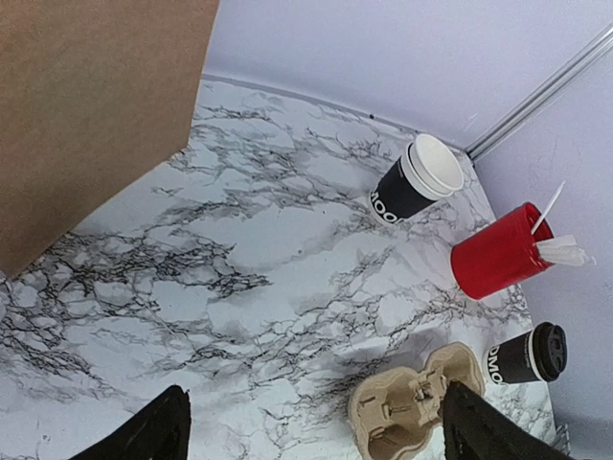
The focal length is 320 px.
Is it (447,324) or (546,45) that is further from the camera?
(546,45)

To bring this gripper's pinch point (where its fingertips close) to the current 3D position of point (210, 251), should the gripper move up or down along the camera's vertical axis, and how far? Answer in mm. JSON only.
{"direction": "up", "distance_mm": 37}

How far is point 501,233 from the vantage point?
42.5cm

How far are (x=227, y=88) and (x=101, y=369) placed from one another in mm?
415

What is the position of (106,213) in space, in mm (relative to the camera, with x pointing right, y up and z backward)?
(-215, 24, -291)

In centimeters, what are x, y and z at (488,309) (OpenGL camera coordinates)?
(30.8, -12.7, -50.2)

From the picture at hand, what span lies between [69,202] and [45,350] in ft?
0.451

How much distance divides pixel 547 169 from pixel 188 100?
73.8 cm

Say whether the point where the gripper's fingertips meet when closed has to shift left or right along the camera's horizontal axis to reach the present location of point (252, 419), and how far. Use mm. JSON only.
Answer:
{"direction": "left", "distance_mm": 58}

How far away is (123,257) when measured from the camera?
282 millimetres

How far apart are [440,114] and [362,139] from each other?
24.4 cm

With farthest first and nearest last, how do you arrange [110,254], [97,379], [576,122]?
[576,122] > [110,254] > [97,379]

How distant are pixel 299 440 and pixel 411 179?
320 mm

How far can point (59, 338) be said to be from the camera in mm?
219

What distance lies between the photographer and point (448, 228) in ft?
1.793

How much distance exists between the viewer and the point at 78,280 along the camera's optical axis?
0.820ft

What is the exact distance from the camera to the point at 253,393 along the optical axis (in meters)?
0.282

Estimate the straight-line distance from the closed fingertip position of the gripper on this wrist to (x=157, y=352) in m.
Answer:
0.225

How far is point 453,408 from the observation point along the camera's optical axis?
0.084 m

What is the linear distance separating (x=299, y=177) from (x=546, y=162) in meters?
0.594

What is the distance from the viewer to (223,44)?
426mm

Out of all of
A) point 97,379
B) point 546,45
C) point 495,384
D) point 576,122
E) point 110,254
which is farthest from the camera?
point 576,122

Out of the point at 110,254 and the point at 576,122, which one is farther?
the point at 576,122

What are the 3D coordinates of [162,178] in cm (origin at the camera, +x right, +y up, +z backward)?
(-17.1, 6.6, -33.9)

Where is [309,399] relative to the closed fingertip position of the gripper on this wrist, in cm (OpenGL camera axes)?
(-0.4, -11.3, -21.0)

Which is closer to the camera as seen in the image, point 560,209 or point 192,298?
point 192,298

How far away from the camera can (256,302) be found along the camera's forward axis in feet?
1.075
